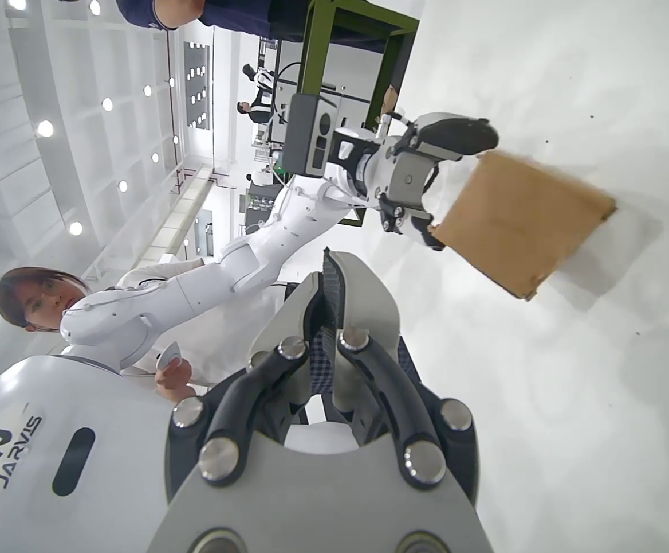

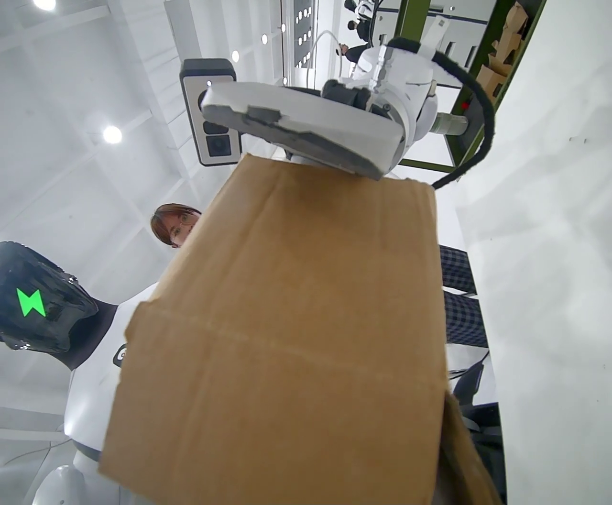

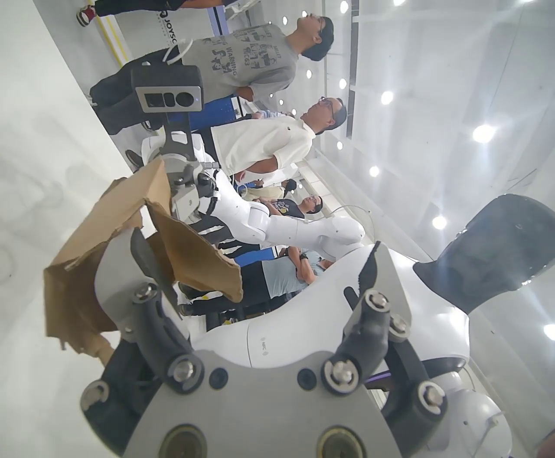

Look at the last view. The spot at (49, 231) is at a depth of 11.2 inches.
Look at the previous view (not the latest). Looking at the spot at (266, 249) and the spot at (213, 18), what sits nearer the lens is the spot at (266, 249).
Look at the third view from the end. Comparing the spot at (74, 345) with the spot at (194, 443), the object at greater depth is the spot at (74, 345).
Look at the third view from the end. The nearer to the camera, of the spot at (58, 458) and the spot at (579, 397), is the spot at (579, 397).
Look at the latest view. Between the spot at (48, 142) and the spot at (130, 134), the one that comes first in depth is the spot at (48, 142).
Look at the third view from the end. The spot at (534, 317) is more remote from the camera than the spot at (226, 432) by 7.3 inches.
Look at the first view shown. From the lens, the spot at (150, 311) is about 18.9 inches away.
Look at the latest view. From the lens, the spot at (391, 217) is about 151.6 inches away.
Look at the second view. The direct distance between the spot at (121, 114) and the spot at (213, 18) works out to 88.6 inches.
